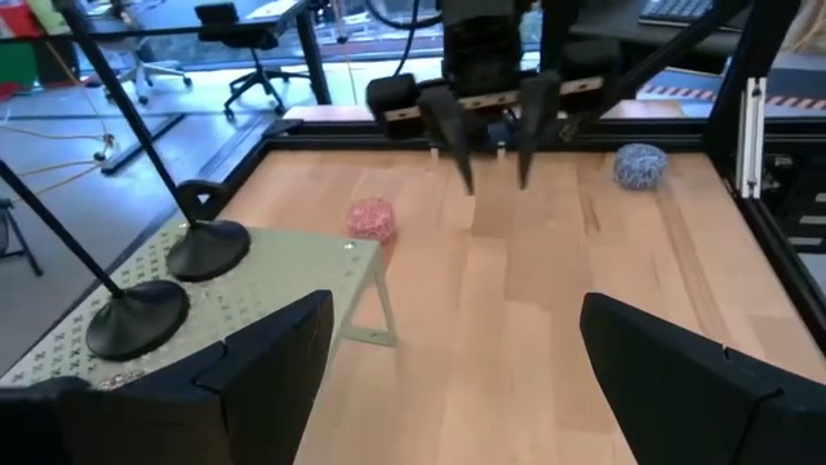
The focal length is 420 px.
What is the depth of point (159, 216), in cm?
214.2
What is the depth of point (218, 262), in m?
0.335
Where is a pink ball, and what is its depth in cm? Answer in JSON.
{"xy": [371, 218], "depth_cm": 52.8}
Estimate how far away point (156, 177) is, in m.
2.441
